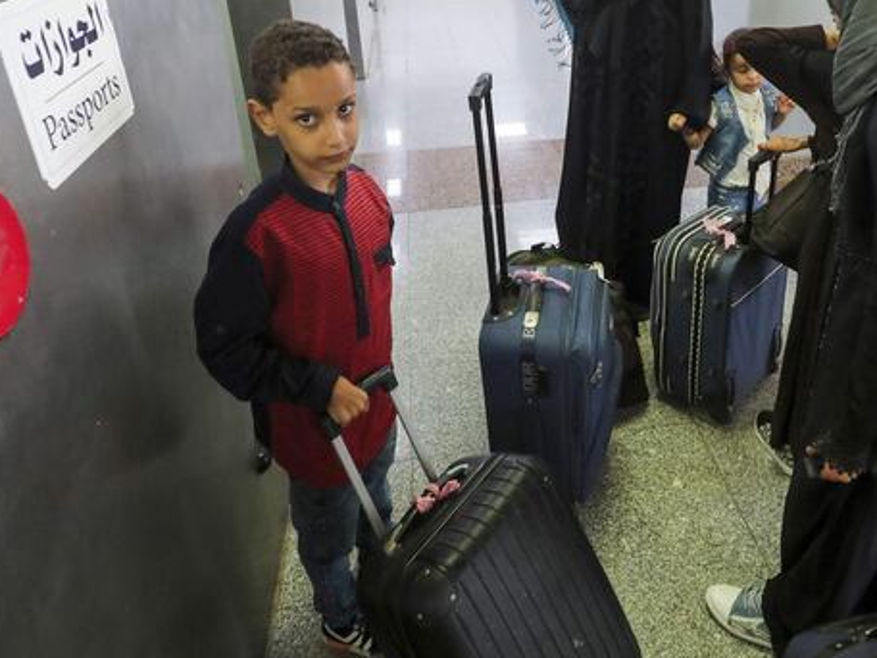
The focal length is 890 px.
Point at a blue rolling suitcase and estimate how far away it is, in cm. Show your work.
Pixel: (545, 345)
Edge pixels: (479, 79), (583, 499)
Span in pixels = √((583 - 479)² + (499 - 79)²) = 433 px
Actual span ≈ 100.0 cm
Distance from the camera = focal length × actual span / span in pixels = 890 × 100.0 / 433 = 205.5 cm
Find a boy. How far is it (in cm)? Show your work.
Pixel: (310, 308)
Edge pixels: (287, 20), (333, 649)
Span in pixels = √((333 - 287)² + (649 - 20)²) = 631 px
Actual span ≈ 105.2 cm
Distance from the camera = focal length × actual span / span in pixels = 890 × 105.2 / 631 = 148.4 cm
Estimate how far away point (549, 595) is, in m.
1.50
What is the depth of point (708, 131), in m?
2.70
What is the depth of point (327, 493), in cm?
170.8
